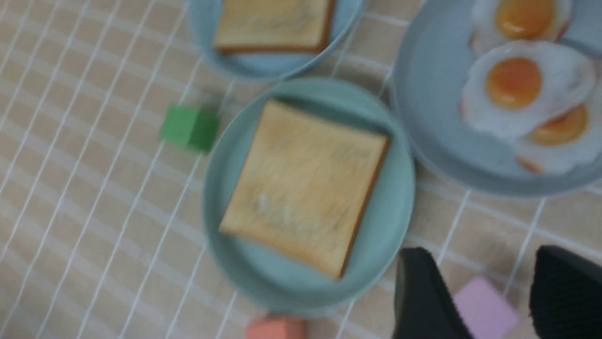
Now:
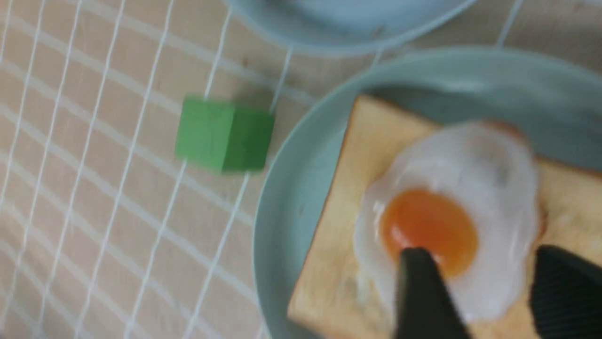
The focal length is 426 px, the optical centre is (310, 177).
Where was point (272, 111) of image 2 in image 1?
[217, 117]
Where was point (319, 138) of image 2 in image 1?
[245, 128]
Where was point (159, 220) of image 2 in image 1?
[134, 195]
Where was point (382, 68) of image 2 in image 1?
[278, 87]
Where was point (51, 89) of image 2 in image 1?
[60, 110]
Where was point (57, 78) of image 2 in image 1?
[67, 103]
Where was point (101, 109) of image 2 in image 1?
[99, 122]
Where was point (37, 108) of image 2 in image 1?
[46, 124]
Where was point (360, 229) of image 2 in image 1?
[264, 170]
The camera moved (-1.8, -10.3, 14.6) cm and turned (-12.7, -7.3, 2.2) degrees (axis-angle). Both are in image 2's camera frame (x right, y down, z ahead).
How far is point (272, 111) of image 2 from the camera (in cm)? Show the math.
In image 1: (217, 117)
Lens distortion: small
With the camera's turn undone = (217, 117) rotated by (12.7, 7.3, -2.2) degrees = (265, 21)
Disparity in y = 21 − 111 = -90 px
Pixels from centre = 21 − 177 = -156 px
Depth = (focal length × move down − pixels from centre × move ahead) / disparity = (426 × (-10.3) − (-156) × 14.6) / (-90) = (-4387.8 − (-2277.6)) / (-90) = -2110.2 / (-90) = 23.4 cm
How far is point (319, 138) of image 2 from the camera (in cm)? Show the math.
In image 1: (245, 128)
Lens distortion: small
With the camera's turn undone = (245, 128) rotated by (12.7, 7.3, -2.2) degrees = (294, 31)
Disparity in y = 31 − 138 = -107 px
Pixels from centre = 31 − 177 = -146 px
Depth = (focal length × move down − pixels from centre × move ahead) / disparity = (426 × (-10.3) − (-146) × 14.6) / (-107) = (-4387.8 − (-2131.6)) / (-107) = -2256.2 / (-107) = 21.1 cm
